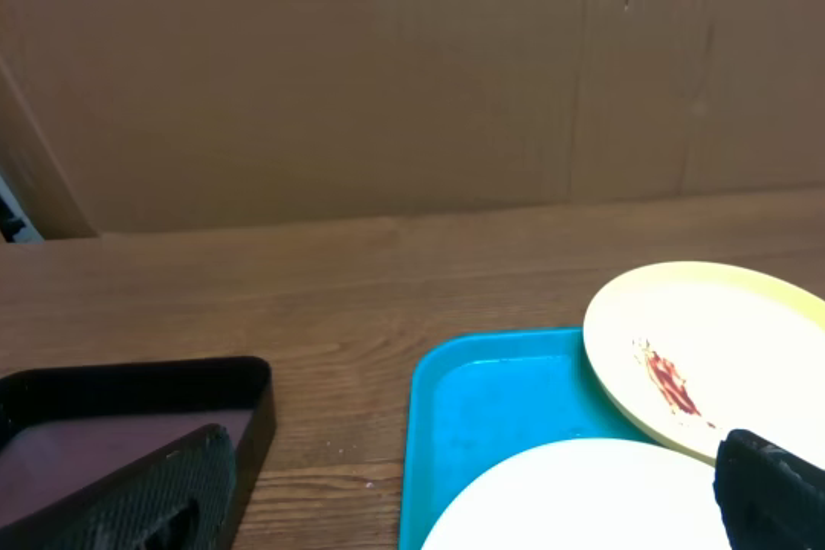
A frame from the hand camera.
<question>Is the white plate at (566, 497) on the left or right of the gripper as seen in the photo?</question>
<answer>right</answer>
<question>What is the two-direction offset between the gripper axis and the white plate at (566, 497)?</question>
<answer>right by 1.9 inches, down by 5.9 inches</answer>
